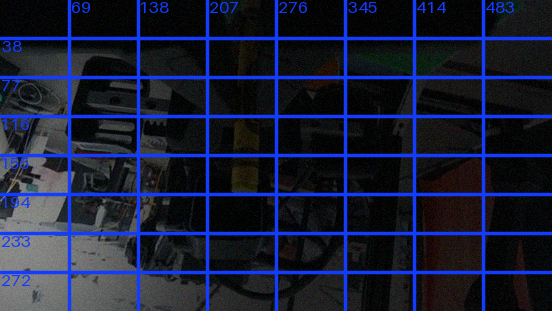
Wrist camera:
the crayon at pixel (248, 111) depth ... 10.2 cm.
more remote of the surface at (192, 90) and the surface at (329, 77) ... The surface at (329, 77).
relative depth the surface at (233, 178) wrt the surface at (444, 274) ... -275.3 cm.
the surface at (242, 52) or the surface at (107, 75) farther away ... The surface at (107, 75).
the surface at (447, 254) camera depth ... 284.9 cm.
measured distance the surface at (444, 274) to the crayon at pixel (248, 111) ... 344.9 cm.
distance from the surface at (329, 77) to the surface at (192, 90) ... 44.5 cm.
